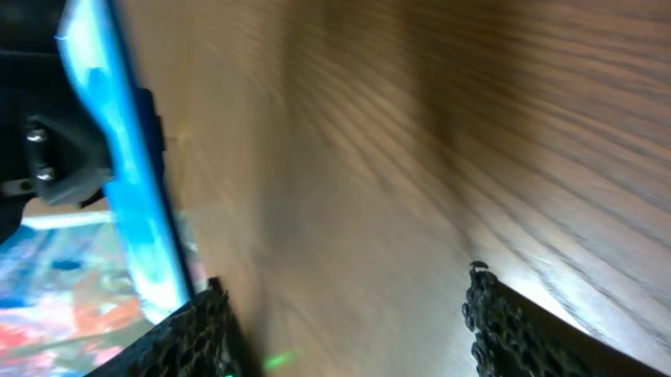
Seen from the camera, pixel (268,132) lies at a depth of 16 inches.
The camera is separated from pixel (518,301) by 3 inches.
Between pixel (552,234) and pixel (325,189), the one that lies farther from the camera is pixel (325,189).
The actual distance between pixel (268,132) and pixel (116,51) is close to 12 inches.
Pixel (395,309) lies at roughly 10 inches from the camera.
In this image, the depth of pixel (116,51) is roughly 5 inches.
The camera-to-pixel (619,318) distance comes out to 5 inches.
